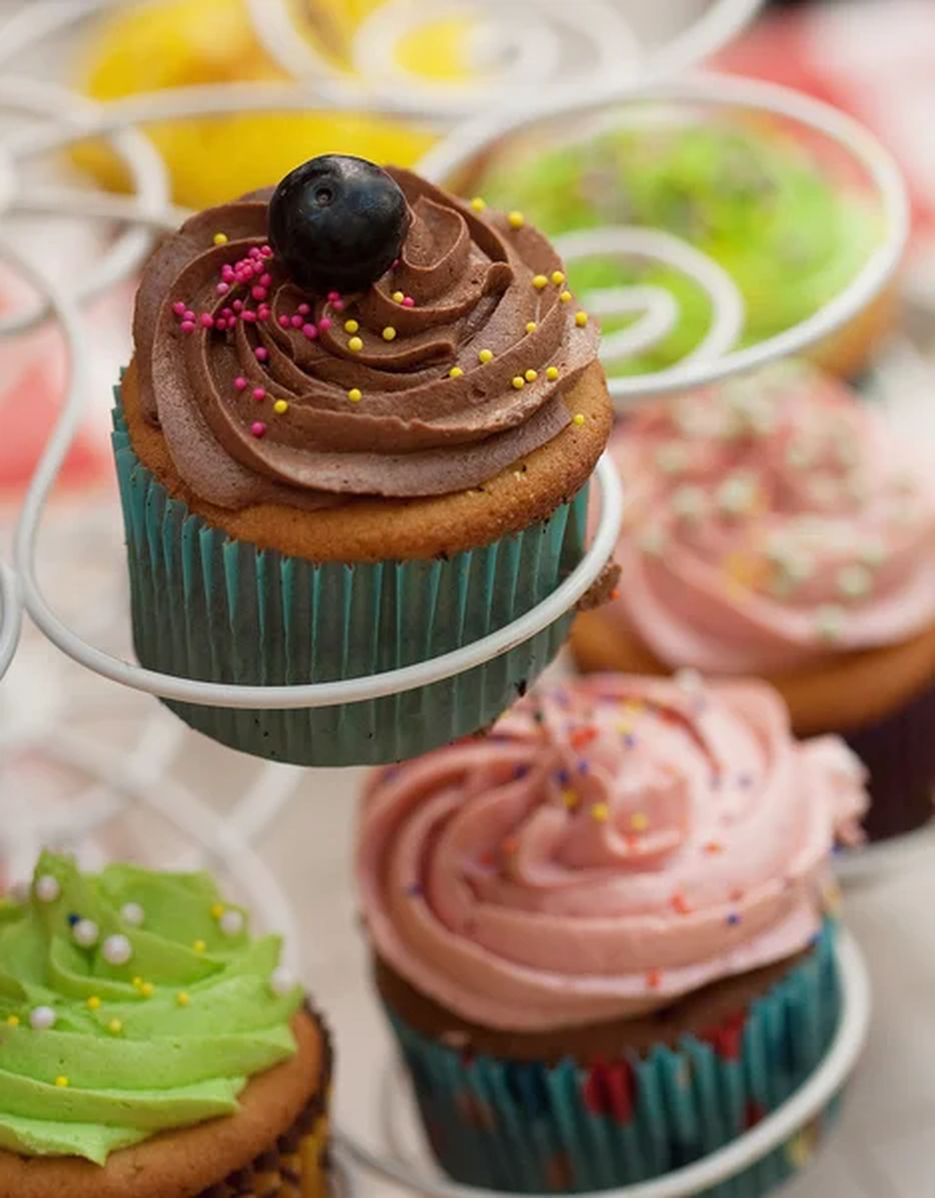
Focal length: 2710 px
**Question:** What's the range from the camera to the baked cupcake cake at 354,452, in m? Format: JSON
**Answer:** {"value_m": 0.337}

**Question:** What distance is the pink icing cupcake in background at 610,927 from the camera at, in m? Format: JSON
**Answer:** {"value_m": 0.412}

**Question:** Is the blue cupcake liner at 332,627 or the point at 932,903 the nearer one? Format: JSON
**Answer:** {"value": "blue cupcake liner at 332,627"}

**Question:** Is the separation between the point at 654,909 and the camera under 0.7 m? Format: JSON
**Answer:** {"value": true}

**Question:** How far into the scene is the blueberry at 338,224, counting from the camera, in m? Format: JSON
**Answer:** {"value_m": 0.327}

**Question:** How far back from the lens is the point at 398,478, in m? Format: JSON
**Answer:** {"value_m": 0.335}

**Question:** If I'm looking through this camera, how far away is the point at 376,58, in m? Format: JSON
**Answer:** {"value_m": 0.531}

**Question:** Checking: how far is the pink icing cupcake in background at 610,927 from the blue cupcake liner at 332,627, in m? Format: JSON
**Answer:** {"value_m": 0.090}

